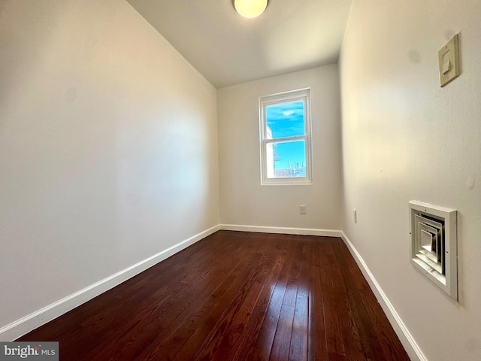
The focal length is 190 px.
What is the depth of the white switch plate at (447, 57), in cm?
58.6
